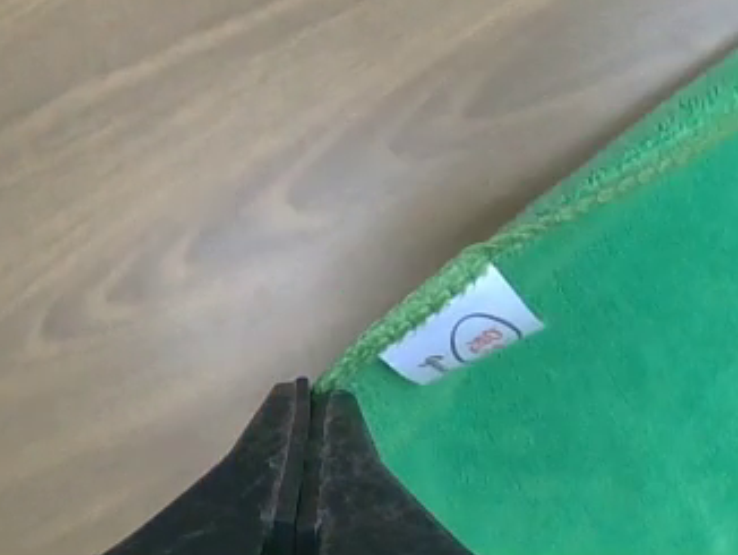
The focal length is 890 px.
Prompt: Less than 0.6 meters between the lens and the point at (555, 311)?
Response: yes

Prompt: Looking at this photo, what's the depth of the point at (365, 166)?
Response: approx. 0.261 meters

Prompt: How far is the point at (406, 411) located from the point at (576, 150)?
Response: approx. 0.090 meters

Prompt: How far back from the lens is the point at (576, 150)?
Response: approx. 0.257 meters

